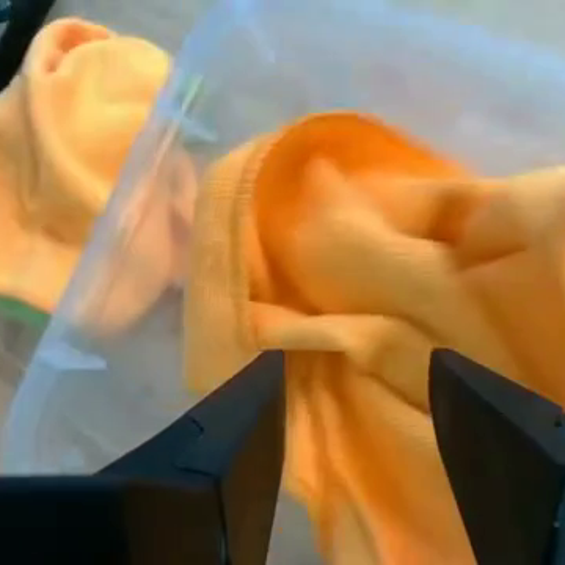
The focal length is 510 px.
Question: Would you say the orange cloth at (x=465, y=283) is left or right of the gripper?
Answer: right

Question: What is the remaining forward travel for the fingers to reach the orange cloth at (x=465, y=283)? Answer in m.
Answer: 0.035 m

